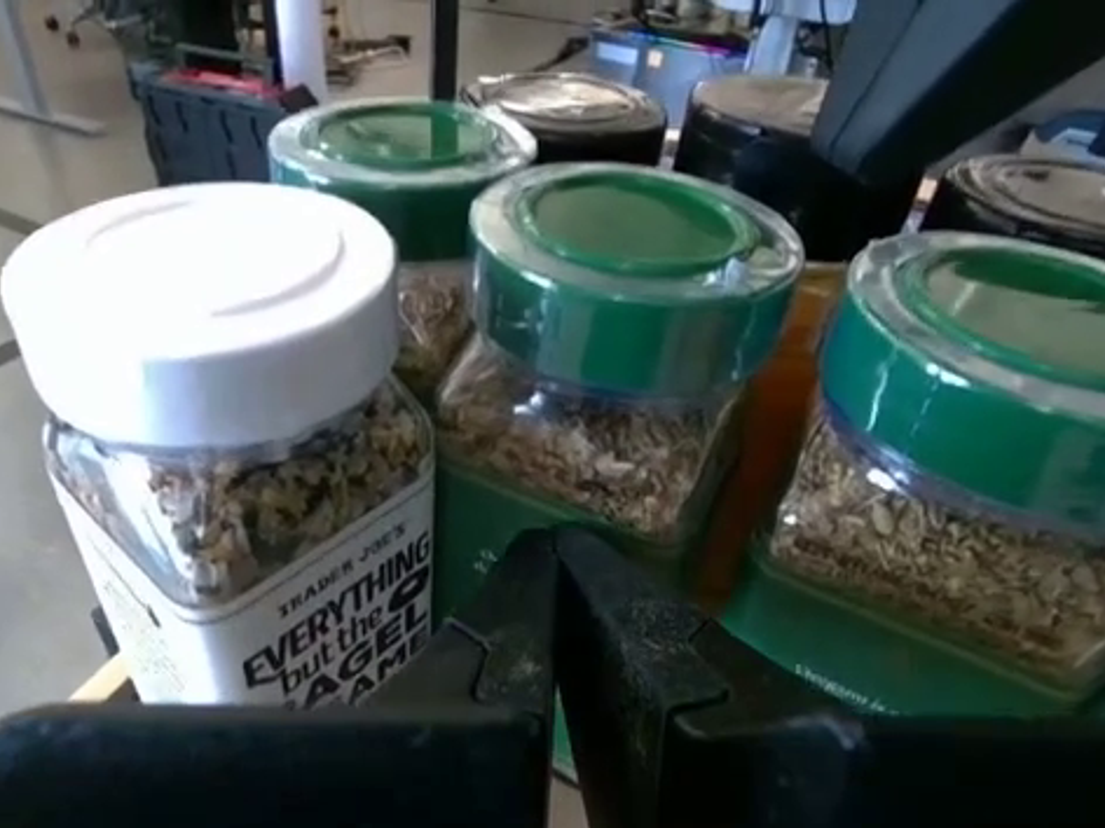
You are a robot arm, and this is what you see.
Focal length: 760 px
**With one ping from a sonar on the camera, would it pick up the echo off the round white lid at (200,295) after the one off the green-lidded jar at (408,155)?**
no

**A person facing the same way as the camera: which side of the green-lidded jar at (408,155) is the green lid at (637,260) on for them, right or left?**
right

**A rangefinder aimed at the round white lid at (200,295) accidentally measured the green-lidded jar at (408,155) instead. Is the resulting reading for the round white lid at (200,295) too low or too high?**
too high

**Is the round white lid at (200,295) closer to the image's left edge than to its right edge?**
yes

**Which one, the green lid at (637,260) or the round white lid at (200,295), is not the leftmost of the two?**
the green lid

